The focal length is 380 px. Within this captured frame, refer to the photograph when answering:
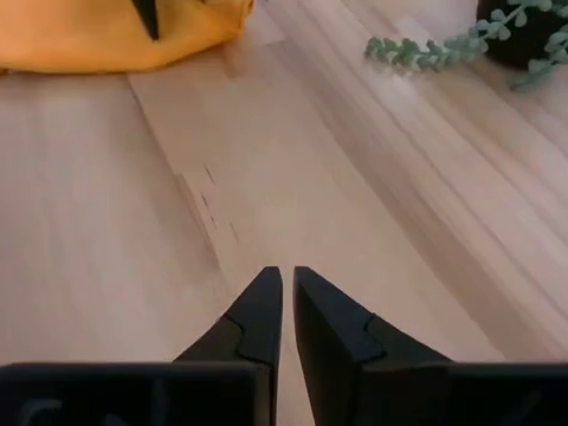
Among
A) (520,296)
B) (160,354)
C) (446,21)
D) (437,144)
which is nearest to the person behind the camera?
(160,354)

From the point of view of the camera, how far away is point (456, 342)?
0.21m

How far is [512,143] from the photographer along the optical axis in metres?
0.29

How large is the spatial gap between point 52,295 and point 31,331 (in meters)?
0.02

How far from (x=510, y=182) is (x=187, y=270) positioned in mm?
221

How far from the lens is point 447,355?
0.678 feet

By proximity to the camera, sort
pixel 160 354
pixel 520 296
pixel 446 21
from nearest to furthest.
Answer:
1. pixel 160 354
2. pixel 520 296
3. pixel 446 21

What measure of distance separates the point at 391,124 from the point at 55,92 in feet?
0.81

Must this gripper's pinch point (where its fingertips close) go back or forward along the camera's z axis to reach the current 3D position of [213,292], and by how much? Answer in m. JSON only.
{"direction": "forward", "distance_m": 0.099}

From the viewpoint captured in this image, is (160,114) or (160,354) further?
(160,114)

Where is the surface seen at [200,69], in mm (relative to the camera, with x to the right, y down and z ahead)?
(-65, -112, 296)

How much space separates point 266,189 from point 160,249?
0.07 metres

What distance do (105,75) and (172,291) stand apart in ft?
0.60

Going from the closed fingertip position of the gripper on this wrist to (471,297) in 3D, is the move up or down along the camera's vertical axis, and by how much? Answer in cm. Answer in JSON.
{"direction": "down", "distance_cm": 2.9}

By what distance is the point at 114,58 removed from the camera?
0.910 feet

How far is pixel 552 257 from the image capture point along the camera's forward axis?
24.4 cm

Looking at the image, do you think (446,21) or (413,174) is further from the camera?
(446,21)

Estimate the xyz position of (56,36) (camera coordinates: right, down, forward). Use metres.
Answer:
(-0.166, -0.129, 0.267)

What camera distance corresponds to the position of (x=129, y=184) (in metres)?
0.24

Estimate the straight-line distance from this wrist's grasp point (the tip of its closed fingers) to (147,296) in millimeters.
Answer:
124

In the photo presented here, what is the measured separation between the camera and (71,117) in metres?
0.26

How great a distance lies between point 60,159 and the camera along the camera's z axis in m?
0.24

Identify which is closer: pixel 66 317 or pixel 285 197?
pixel 66 317

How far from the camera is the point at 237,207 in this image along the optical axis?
237 mm

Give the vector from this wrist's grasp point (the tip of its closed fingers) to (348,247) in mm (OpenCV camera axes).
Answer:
(35, 2, 123)

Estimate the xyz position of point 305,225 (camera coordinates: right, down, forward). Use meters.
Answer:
(0.013, 0.008, 0.236)

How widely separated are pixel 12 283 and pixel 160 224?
0.09m
